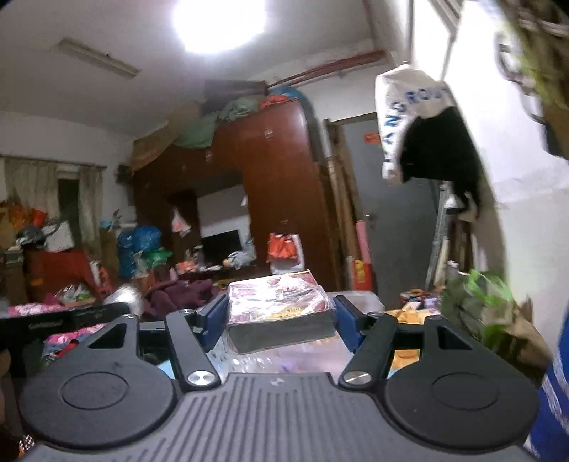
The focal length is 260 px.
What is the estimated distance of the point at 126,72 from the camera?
2299 mm

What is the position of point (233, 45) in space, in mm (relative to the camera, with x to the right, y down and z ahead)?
(-556, -2172, 2393)

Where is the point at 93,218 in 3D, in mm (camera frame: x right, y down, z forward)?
(-2732, -267, 3127)

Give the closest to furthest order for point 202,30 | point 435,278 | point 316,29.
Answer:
1. point 435,278
2. point 202,30
3. point 316,29

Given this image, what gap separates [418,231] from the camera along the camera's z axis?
7.791 ft

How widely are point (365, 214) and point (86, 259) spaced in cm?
338.2

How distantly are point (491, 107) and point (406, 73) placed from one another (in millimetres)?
561

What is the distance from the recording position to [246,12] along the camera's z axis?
188.4 centimetres

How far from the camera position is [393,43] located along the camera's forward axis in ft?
5.791

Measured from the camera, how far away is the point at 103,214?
327.0 centimetres

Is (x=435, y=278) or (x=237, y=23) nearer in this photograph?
(x=435, y=278)

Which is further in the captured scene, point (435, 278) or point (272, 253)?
point (272, 253)

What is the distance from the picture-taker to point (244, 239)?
10.639 ft

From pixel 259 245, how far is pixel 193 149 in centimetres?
144.9

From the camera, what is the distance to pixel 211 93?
2814 mm

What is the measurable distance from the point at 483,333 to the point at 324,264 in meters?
1.880

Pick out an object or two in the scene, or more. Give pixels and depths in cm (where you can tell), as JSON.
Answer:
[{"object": "brown wardrobe", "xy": [270, 178], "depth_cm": 260.6}, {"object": "plastic-wrapped box", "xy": [280, 313]}]

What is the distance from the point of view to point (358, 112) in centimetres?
270.0
